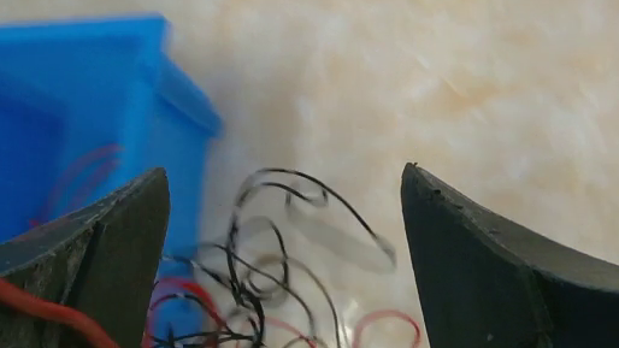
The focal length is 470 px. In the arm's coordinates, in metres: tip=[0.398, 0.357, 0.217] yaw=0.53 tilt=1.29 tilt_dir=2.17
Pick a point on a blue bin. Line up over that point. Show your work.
Blue bin: at (16, 102)
Where the gripper would land: (350, 251)
Offset right in the picture: about -0.230 m
Offset up in the picture: about 0.101 m
Picture right, in the arm's axes = (cos(yaw), sin(yaw)) = (cos(0.53), sin(0.53)) = (0.863, 0.506)
Picture up, in the arm's axes = (-sin(yaw), cos(yaw)) = (-0.506, 0.863)
Move = offset right * picture right + offset up * picture up = -0.230 * (0.863, 0.506) + 0.101 * (-0.506, 0.863) = (-0.250, -0.029) m
New position = tip + move = (0.398, 0.357) + (-0.250, -0.029) = (0.148, 0.328) m
Length of the move = sqrt((-0.250)^2 + (-0.029)^2) = 0.252 m
Lined up before moving (within 0.02 m)? 0.252 >= 0.02, so no
